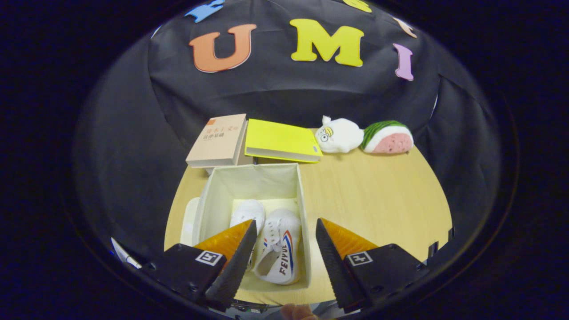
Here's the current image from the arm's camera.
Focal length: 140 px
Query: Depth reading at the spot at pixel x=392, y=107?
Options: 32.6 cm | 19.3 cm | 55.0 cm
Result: 55.0 cm
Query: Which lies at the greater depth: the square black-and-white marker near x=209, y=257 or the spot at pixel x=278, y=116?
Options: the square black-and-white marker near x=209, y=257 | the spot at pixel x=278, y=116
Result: the spot at pixel x=278, y=116
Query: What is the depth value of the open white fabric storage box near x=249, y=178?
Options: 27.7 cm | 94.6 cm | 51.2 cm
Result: 27.7 cm
